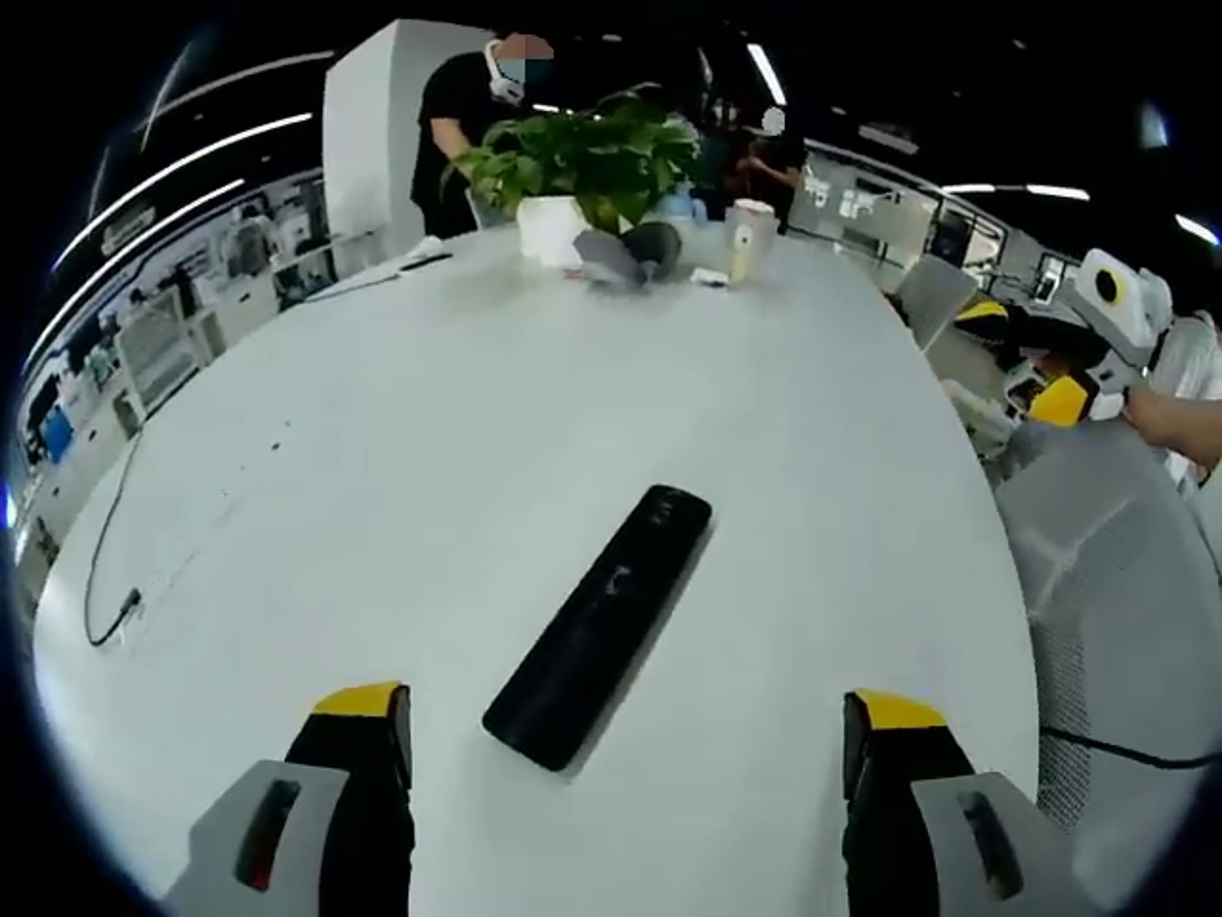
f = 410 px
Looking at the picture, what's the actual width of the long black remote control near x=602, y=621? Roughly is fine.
Around 4 centimeters.
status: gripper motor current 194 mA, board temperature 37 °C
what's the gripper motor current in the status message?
194 mA
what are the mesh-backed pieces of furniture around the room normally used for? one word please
sitting
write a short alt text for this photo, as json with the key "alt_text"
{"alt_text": "fisheye view of a white table in an office, with a long black object between two gripper fingers and a leafy potted plant at the far end"}
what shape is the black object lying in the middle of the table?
a long, slim rectangle with rounded corners
